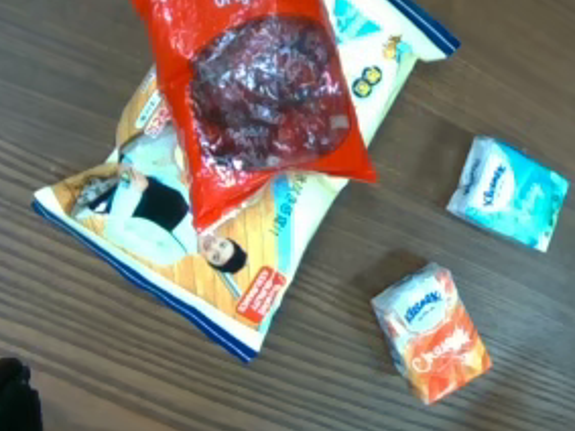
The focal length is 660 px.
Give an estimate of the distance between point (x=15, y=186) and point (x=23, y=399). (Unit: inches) ~10.9 inches
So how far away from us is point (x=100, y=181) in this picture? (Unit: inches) 13.4 inches from the camera.
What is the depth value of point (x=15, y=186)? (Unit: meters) Close to 0.356 meters.
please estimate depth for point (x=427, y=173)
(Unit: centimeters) I'd say 41.9 centimeters.
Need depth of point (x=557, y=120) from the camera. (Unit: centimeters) It's roughly 44.1 centimeters from the lens.
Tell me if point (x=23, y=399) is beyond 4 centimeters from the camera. yes
